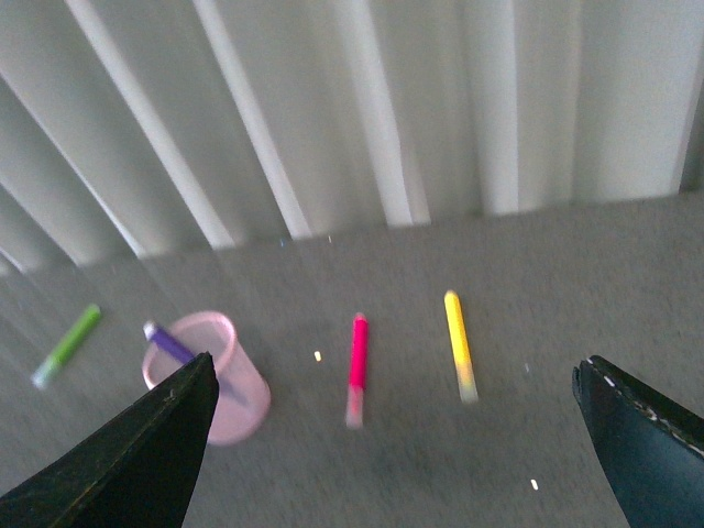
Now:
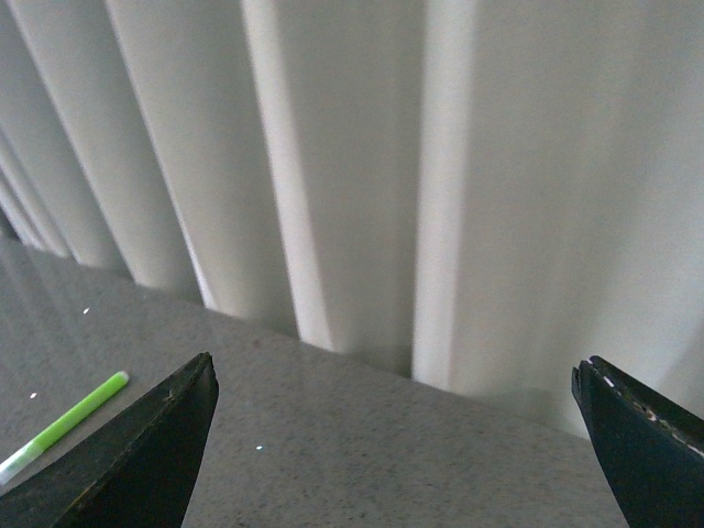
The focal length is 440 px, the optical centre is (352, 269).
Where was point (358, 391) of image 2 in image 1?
[252, 262]
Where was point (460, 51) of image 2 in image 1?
[212, 24]
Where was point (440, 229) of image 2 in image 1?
[251, 130]
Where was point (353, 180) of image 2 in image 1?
[195, 123]
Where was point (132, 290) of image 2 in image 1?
[71, 272]
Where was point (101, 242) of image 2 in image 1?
[30, 248]
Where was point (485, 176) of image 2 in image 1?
[259, 89]
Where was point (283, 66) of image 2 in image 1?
[121, 61]
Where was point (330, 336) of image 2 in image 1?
[224, 238]
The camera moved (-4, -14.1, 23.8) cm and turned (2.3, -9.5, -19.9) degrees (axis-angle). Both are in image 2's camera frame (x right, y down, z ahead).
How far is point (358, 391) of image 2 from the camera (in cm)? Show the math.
Same point in image 1: (252, 262)
Lens distortion: small
Corrected for the turn = (252, 262) rotated by (-2.3, 9.5, 19.9) degrees = (330, 259)
Shift in y = 259 - 391 = -132 px
Pixels from centre = 259 - 269 = -10 px
Depth = (focal length * move down - pixels from centre * move ahead) / shift = (440 * (-14.1) - (-10) * 23.8) / (-132) = (-6204 - (-238)) / (-132) = -5966 / (-132) = 45.2 cm
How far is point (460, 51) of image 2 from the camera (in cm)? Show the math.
Same point in image 1: (212, 24)
Lens distortion: small
Corrected for the turn = (212, 24) rotated by (-2.3, 9.5, 19.9) degrees = (373, 32)
Shift in x = 373 - 460 = -87 px
Pixels from centre = 373 - 352 = 21 px
Depth = (focal length * move right - pixels from centre * move ahead) / shift = (440 * (-4) - 21 * 23.8) / (-87) = (-1760 - 499.8) / (-87) = -2259.8 / (-87) = 26.0 cm
